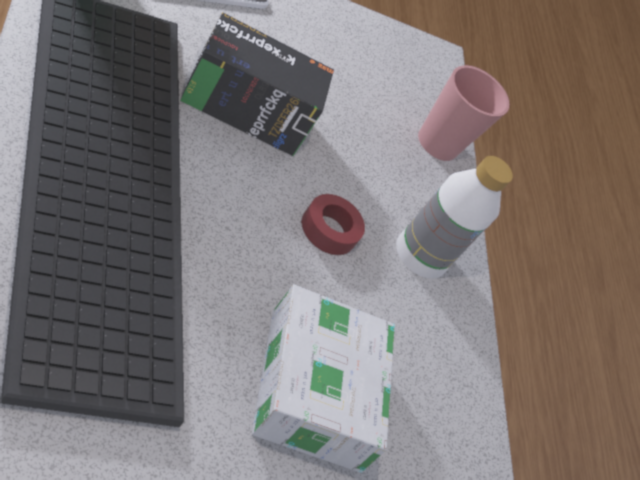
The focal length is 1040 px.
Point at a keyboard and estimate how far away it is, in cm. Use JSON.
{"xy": [100, 221], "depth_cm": 82.5}
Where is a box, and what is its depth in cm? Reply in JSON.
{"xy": [258, 85], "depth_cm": 94.4}
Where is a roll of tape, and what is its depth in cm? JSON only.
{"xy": [327, 234], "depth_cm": 92.9}
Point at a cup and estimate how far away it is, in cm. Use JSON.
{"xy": [461, 117], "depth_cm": 104.6}
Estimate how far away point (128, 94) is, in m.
0.92
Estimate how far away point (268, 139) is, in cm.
98.8
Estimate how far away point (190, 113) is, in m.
0.97
